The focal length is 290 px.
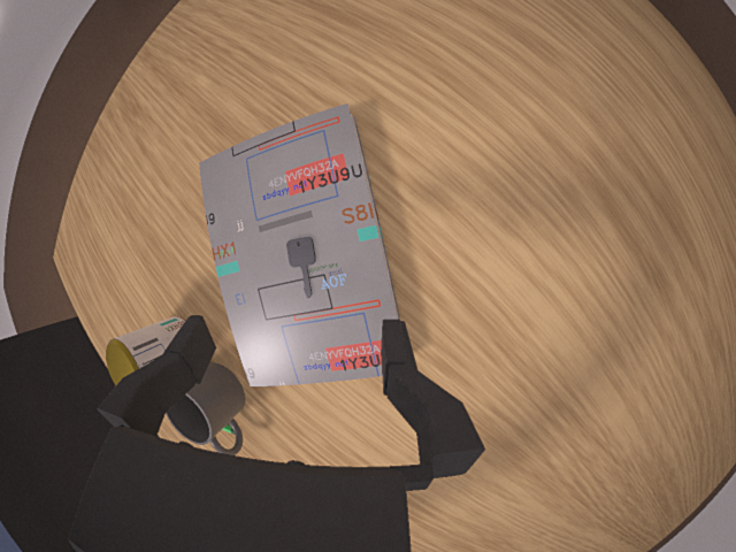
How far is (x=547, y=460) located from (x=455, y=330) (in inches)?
9.28

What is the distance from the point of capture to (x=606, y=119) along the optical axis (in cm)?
20.7

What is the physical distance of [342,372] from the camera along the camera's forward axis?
0.257m

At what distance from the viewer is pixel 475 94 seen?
23.2cm

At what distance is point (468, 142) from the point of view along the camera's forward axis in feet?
0.790

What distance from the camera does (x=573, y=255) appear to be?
0.237 metres

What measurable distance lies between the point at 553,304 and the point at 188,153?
1.473ft

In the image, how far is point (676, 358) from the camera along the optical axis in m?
0.220

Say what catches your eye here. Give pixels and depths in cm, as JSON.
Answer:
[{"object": "book", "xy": [281, 208], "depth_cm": 24.6}, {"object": "key", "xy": [303, 259], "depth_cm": 24.5}, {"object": "can", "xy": [139, 347], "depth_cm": 22.8}, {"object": "mug", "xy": [216, 406], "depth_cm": 26.3}]

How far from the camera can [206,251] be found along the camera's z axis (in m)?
0.300

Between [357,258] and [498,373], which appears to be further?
[498,373]

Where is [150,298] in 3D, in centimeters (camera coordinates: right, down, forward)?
(-30.8, 3.2, 32.7)

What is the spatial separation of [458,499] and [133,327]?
0.536m

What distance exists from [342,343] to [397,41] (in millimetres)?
313

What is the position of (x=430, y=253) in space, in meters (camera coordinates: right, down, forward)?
(0.058, -0.021, 0.261)

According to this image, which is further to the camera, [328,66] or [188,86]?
[188,86]

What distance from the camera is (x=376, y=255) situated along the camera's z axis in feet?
0.780

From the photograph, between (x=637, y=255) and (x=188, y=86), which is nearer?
(x=637, y=255)
